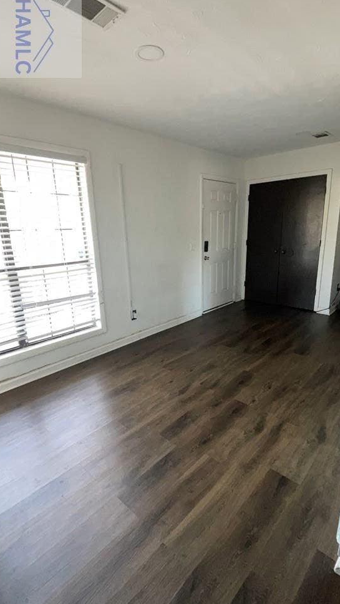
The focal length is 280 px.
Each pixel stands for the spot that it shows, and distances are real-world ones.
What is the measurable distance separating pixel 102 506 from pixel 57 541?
0.81ft

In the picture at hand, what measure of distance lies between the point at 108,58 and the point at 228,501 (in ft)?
8.96

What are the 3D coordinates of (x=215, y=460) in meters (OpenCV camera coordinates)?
(0.29, 1.00, 1.75)

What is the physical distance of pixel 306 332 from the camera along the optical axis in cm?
371

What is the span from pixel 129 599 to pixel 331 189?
186 inches

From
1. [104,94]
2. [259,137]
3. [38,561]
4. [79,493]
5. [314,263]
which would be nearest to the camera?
[38,561]

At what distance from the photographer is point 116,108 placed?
2.61m

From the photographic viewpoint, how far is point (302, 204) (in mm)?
4353

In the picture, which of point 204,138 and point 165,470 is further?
point 204,138

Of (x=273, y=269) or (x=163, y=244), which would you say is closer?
(x=163, y=244)

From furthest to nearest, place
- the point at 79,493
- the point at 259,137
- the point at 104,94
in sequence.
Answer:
the point at 259,137, the point at 104,94, the point at 79,493

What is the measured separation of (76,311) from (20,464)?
1.57 metres

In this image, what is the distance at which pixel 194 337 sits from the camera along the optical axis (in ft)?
12.1

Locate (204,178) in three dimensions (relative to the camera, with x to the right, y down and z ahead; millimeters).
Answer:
(509, -1817, 4173)

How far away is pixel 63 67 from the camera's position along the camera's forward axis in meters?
1.90

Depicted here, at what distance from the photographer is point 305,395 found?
2378 mm

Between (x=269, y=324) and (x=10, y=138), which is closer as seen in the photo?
(x=10, y=138)

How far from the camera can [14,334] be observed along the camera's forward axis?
2.63 meters

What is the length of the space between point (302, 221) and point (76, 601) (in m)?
4.77

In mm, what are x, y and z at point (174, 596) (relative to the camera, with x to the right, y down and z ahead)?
(20, 1180, 1101)

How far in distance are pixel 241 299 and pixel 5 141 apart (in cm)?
430

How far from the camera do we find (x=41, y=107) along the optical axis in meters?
2.51

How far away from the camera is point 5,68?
191cm
